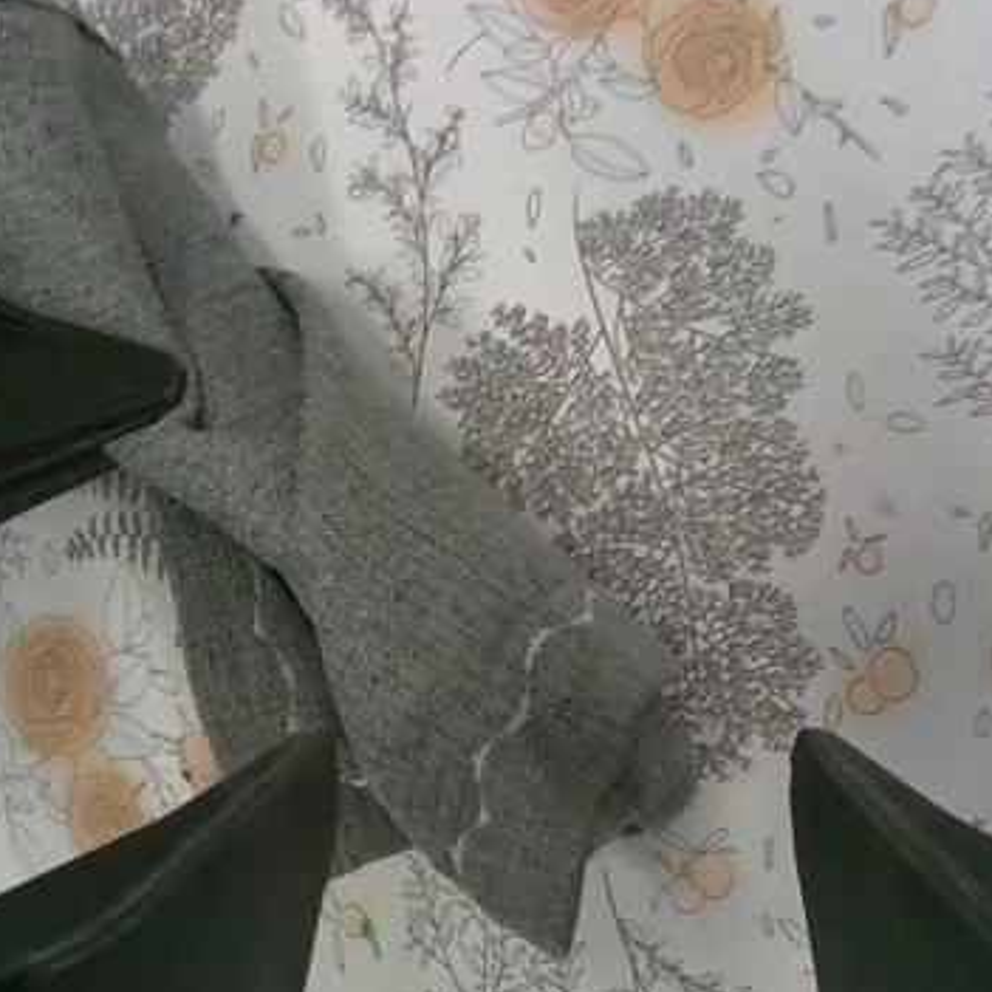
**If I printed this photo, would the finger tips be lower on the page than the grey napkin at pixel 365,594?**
Yes.

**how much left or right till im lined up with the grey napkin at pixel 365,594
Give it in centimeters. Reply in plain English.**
Seen from the wrist camera, the grey napkin at pixel 365,594 is offset from the fingertips by 3.7 centimeters to the left.

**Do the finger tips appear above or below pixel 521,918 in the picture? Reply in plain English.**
In the picture, the finger tips are above pixel 521,918.

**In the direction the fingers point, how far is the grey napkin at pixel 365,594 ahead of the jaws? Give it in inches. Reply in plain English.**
Counting only the direction the gripper points, the grey napkin at pixel 365,594 is ahead of the jaw tips by 2.1 inches.

